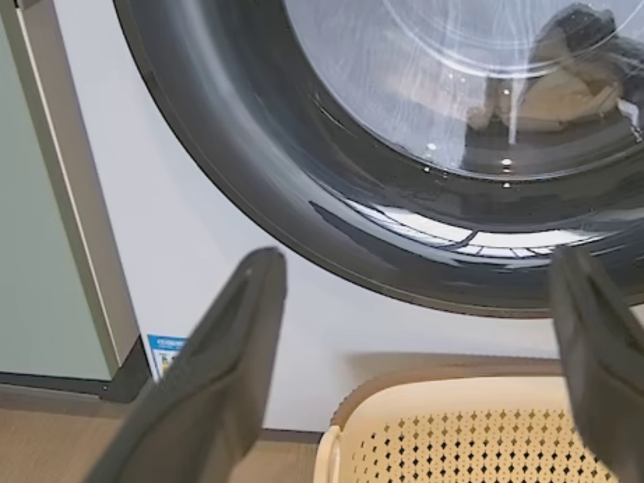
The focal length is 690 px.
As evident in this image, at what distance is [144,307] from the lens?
61.7 centimetres

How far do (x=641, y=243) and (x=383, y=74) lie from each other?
0.679ft

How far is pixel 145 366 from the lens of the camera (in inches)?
28.48

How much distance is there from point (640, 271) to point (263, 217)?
0.260 m

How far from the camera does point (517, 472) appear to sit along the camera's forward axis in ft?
2.031

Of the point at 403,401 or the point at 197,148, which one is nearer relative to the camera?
the point at 197,148

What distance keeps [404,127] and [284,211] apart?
0.101 meters

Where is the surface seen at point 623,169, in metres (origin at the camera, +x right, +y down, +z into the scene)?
(0.197, -0.046, 0.428)

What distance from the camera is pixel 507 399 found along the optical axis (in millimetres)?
581

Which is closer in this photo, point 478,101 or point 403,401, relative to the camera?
point 478,101

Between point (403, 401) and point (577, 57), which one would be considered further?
point (403, 401)

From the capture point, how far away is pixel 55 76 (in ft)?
1.640

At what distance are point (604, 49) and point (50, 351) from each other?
549 millimetres

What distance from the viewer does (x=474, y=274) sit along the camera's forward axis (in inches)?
18.88

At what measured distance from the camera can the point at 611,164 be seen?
43.5cm

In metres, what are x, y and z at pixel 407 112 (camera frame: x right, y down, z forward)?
(0.058, -0.088, 0.463)

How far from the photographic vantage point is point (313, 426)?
68.0 centimetres

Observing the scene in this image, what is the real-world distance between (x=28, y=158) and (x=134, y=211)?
0.085m

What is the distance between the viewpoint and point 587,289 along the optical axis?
0.271 feet

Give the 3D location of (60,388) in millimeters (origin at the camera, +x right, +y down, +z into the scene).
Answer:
(-265, 149, 760)

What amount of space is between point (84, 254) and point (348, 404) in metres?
0.247
